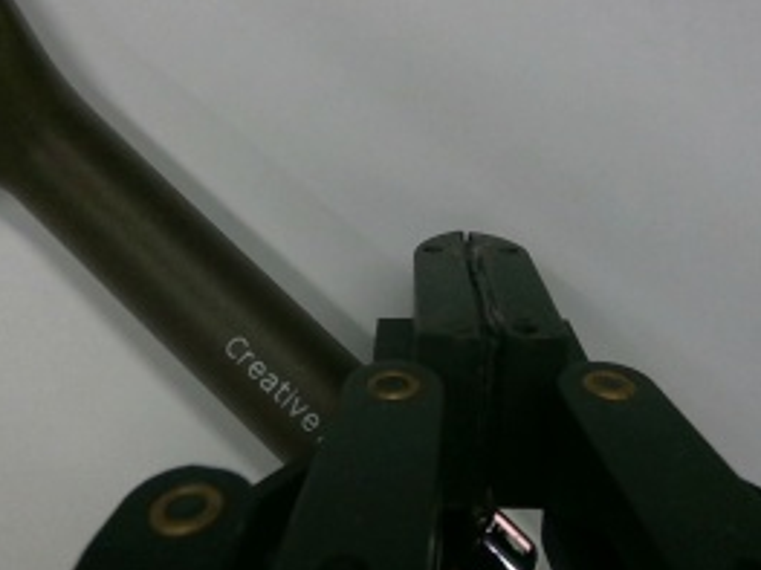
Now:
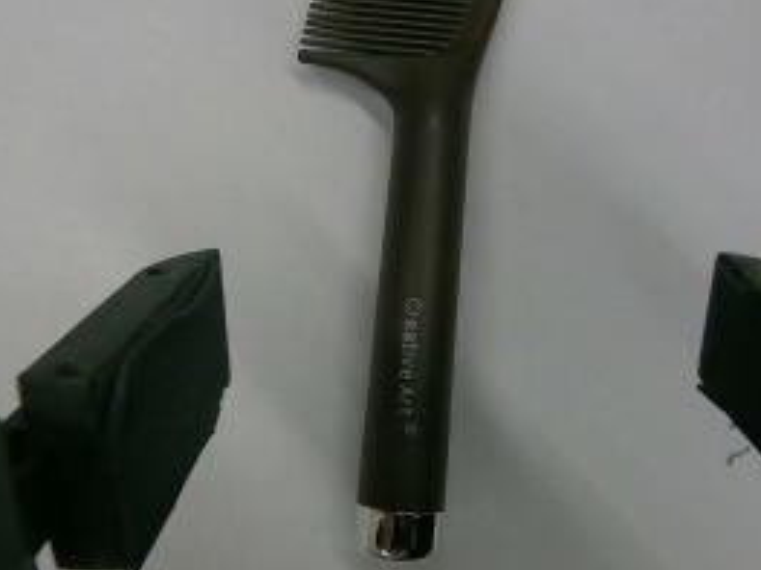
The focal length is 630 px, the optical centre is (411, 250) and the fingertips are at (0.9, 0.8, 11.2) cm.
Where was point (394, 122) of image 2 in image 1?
[9, 192]
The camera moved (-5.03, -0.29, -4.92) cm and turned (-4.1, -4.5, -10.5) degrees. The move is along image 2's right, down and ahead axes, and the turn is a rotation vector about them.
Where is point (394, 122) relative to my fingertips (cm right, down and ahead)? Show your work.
Match in image 1: (9, 192)
Lens distortion: small
Corrected for the turn = (9, 192) rotated by (4.1, 4.5, 10.5) degrees = (91, 84)
Parallax in x = 91 - 394 = -303 px
Pixels from centre = 91 - 411 = -320 px
Depth = (focal length * move right - pixels from centre * move ahead) / parallax = (630 * (-5.03) - (-320) * (-4.92)) / (-303) = (-3168.9 - 1574.4) / (-303) = -4743.3 / (-303) = 15.7 cm
Right of the camera = (x - centre x) * depth / focal length = (394 - 411) * 15.7 / 630 = -0.4 cm
Down from the camera = (y - centre y) * depth / focal length = (122 - 250) * 15.7 / 630 = -3.2 cm
From the fingertips = (right, down, depth) - fingertips = (-0.4, -3.2, 15.7) - (0.9, 0.8, 11.2) = (-1.3, -4.0, 4.5) cm
Between the fingers? no
